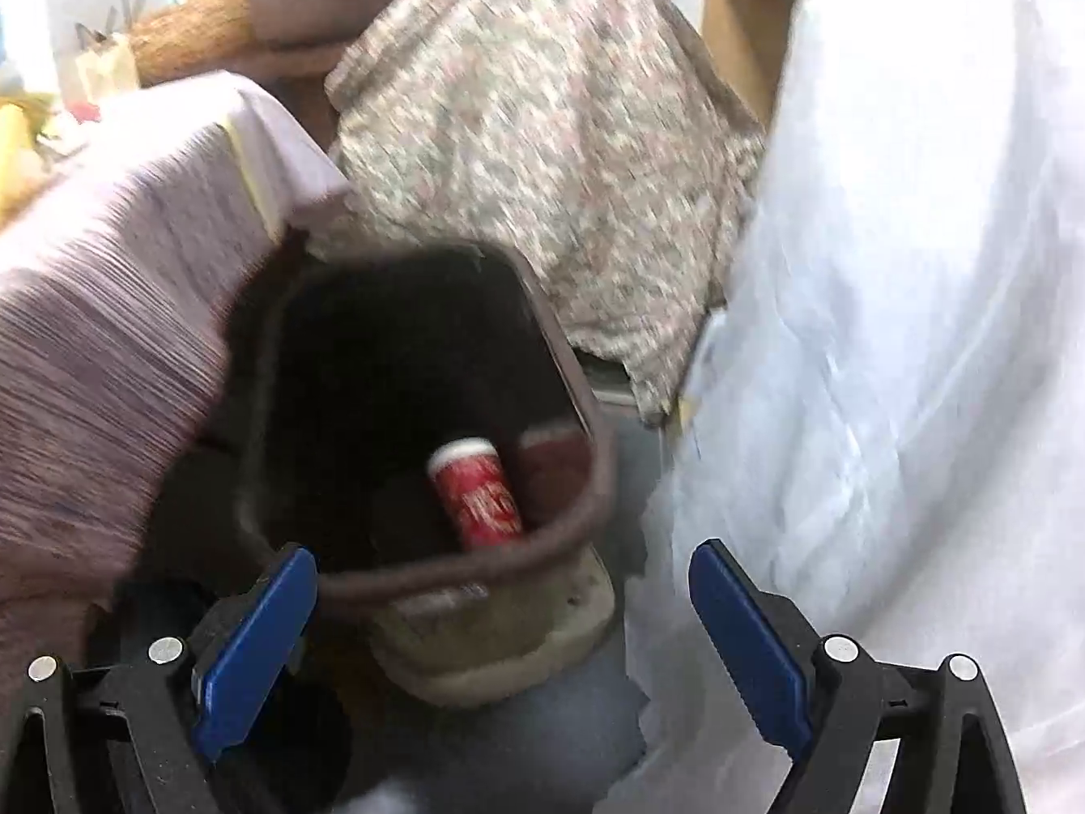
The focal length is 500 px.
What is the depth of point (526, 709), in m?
0.598
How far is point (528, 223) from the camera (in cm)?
63.3
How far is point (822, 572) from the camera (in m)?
0.249
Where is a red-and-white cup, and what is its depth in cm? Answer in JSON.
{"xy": [468, 475], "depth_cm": 52.7}
